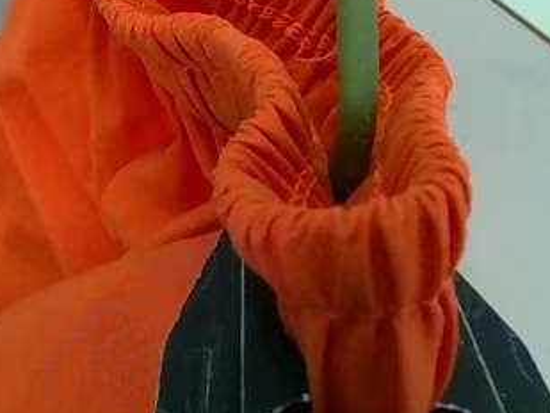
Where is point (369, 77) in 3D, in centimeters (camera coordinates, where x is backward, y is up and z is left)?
(-7.1, 1.3, -0.9)

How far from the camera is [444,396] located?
63 mm

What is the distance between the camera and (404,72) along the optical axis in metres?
0.075

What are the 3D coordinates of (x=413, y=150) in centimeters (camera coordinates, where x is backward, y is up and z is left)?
(-6.6, 0.5, -1.3)

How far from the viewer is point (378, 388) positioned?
6.3 centimetres

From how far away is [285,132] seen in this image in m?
0.070

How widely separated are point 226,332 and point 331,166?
0.020 m

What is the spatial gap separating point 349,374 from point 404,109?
0.026 m

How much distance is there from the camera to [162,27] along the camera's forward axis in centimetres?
9.0

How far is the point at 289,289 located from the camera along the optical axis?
0.064m

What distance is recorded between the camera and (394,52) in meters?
0.077

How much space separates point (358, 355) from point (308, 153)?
0.021 m

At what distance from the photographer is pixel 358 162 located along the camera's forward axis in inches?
2.82

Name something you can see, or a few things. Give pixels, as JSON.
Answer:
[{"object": "waistband", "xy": [351, 226]}]

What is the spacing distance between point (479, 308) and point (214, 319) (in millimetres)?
26
